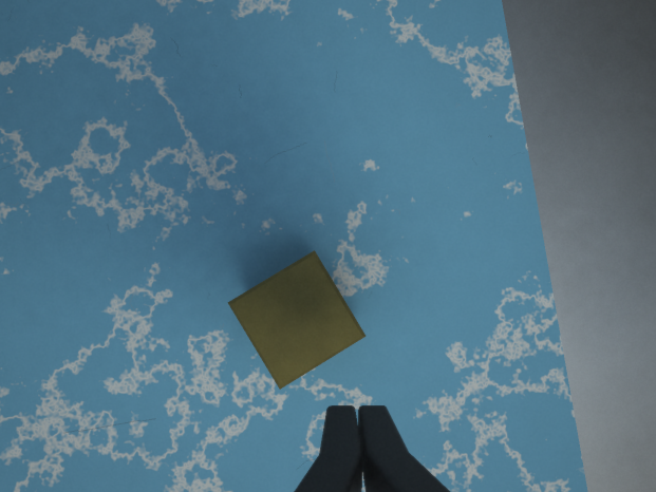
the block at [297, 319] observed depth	152 mm
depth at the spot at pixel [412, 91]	198 mm
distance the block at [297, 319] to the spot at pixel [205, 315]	64 mm
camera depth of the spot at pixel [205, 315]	192 mm
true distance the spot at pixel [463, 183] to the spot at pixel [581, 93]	83 mm
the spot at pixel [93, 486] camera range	188 mm
